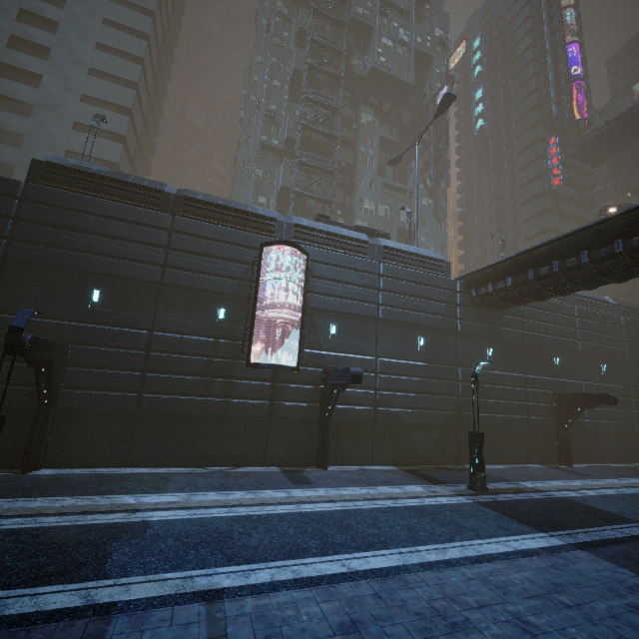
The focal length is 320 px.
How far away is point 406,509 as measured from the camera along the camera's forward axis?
11.2 m

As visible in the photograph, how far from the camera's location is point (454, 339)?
21203 millimetres

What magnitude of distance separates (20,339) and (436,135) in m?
46.4

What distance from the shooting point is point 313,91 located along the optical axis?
35188mm

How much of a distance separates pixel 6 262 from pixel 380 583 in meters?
18.0

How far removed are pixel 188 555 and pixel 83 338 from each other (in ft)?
35.5

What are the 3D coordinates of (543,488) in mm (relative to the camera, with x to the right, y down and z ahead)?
(10732, 8103, 15297)

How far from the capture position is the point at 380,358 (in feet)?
61.8

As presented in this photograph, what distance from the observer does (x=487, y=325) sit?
872 inches

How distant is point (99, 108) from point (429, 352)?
35.9 m

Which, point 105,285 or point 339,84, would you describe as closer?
point 105,285

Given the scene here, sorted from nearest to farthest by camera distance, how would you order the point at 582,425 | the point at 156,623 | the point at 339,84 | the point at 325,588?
the point at 156,623, the point at 325,588, the point at 582,425, the point at 339,84

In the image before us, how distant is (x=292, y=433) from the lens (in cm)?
1644

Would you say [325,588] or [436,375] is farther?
[436,375]

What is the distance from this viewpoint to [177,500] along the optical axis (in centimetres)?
1051

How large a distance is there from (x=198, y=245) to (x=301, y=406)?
9.84 meters

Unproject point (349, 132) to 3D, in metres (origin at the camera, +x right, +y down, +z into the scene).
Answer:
(3.74, -23.02, 39.28)

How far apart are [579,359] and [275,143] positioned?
35.4 metres

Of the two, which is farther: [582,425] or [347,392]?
[582,425]

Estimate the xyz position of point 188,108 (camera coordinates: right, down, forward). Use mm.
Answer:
(-26737, -43002, 65062)

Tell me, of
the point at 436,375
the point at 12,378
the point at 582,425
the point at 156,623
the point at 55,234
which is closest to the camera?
the point at 156,623

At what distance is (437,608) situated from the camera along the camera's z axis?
603cm

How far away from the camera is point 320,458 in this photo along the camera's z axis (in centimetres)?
1622
